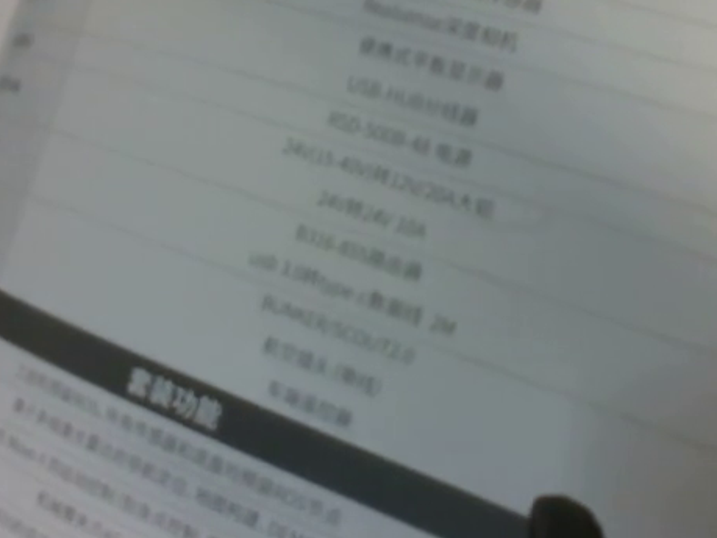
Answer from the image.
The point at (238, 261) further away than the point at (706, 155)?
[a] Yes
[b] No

[a]

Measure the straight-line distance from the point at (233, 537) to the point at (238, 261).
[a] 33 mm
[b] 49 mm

[b]

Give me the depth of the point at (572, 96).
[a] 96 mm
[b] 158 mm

[b]

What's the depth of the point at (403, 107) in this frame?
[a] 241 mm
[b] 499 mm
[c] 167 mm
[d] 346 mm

[c]

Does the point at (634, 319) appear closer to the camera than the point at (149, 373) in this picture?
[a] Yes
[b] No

[a]

